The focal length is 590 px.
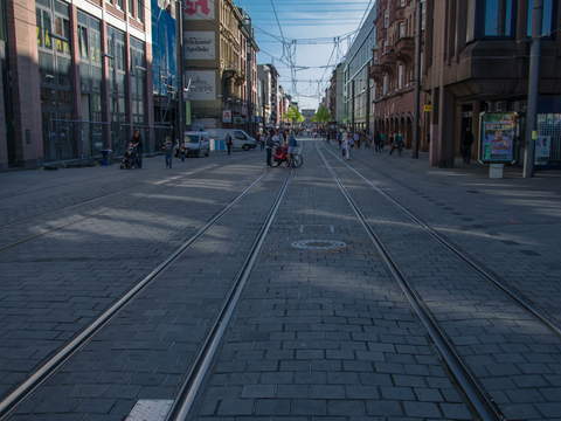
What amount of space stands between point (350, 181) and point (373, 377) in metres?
16.0

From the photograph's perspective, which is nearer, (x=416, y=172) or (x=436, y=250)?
(x=436, y=250)

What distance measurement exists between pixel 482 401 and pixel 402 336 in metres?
1.22

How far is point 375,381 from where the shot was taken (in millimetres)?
3883

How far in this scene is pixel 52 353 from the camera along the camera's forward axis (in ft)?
14.6

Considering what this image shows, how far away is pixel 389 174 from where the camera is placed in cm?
2310

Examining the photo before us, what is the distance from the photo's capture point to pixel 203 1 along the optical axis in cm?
5668

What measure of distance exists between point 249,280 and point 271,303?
955mm

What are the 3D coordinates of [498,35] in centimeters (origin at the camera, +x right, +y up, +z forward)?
(873, 699, 2330)

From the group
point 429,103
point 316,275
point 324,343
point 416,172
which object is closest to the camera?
point 324,343

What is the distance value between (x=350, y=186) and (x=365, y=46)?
207ft

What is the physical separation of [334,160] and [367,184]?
15809 millimetres

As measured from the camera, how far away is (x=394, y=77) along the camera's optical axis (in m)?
53.1

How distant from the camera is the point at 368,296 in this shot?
233 inches

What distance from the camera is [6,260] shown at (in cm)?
774

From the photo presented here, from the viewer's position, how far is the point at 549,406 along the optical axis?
139 inches

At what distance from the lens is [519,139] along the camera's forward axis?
2662 centimetres

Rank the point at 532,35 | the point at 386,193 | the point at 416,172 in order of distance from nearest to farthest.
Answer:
the point at 386,193 < the point at 532,35 < the point at 416,172

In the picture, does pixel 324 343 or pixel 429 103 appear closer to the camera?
pixel 324 343

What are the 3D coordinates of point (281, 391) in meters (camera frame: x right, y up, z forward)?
(0.00, -1.15, 3.76)

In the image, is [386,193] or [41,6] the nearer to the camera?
[386,193]

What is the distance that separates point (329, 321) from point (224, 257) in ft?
9.62

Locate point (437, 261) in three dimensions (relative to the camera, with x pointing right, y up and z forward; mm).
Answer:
(2041, -660, 7575)
